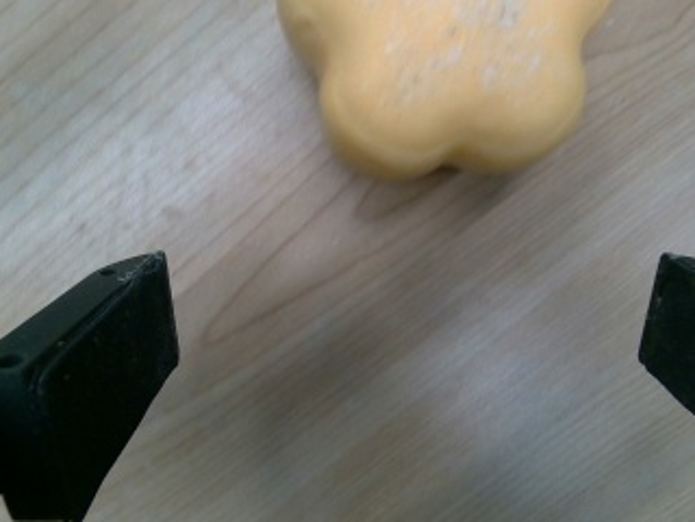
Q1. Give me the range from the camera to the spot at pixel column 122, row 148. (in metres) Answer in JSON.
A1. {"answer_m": 0.114}

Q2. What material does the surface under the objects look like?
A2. Wood

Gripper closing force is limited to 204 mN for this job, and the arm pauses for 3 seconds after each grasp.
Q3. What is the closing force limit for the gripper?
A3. The closing force limit is 204 mN.

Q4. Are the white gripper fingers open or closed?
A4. Open, but they're black, not white

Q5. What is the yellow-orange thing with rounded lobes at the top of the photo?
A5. A flower-shaped piece, possibly soap

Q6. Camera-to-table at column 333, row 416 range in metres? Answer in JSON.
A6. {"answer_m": 0.123}

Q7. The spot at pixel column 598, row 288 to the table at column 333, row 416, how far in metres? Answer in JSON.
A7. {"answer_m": 0.076}

